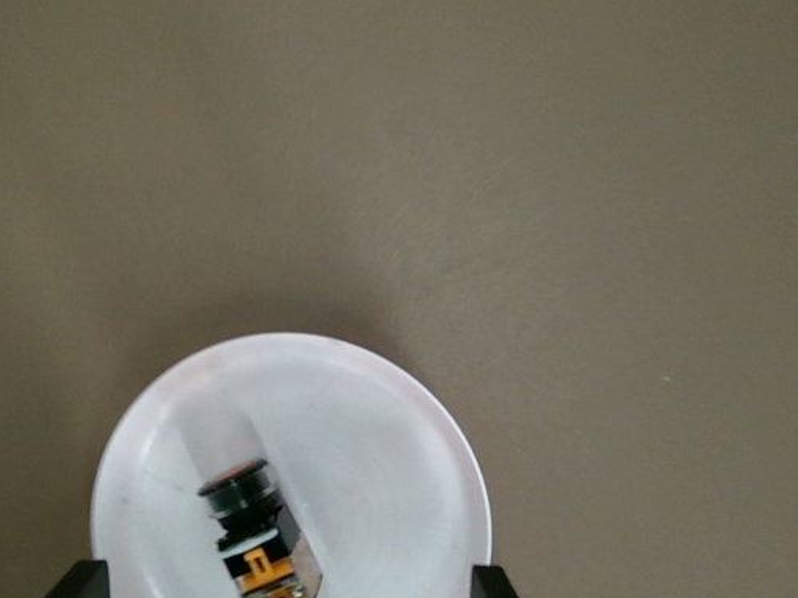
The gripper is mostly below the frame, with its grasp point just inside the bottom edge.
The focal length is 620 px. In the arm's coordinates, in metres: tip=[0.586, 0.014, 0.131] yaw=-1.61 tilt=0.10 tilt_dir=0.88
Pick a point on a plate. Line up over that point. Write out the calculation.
Plate: at (372, 434)
Going straight down, the gripper lands at: (332, 467)
Offset right in the picture ~ 0.019 m
Offset up in the picture ~ 0.016 m
Picture right, in the arm's axes = (cos(yaw), sin(yaw)) = (cos(-1.61), sin(-1.61)) = (-0.039, -0.999)
Picture up, in the arm's axes = (-sin(yaw), cos(yaw)) = (0.999, -0.039)
Move = offset right * picture right + offset up * picture up = 0.019 * (-0.039, -0.999) + 0.016 * (0.999, -0.039) = (0.015, -0.020) m
Goal = tip + move = (0.586, 0.014) + (0.015, -0.020) = (0.601, -0.006) m
Distance to move = sqrt(0.015**2 + (-0.020)**2) = 0.025 m
Lined up before the move (within 0.02 m)? 0.025 >= 0.02, so no
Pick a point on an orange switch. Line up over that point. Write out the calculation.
Orange switch: at (258, 549)
Going straight down, the gripper lands at: (332, 467)
Offset right in the picture ~ -0.029 m
Offset up in the picture ~ -0.027 m
Picture right, in the arm's axes = (cos(yaw), sin(yaw)) = (cos(-1.61), sin(-1.61)) = (-0.039, -0.999)
Picture up, in the arm's axes = (-sin(yaw), cos(yaw)) = (0.999, -0.039)
Move = offset right * picture right + offset up * picture up = -0.029 * (-0.039, -0.999) + (-0.027) * (0.999, -0.039) = (-0.026, 0.030) m
Goal = tip + move = (0.586, 0.014) + (-0.026, 0.030) = (0.560, 0.044) m
Distance to move = sqrt((-0.026)**2 + 0.030**2) = 0.040 m
Lined up before the move (within 0.02 m)? 0.040 >= 0.02, so no
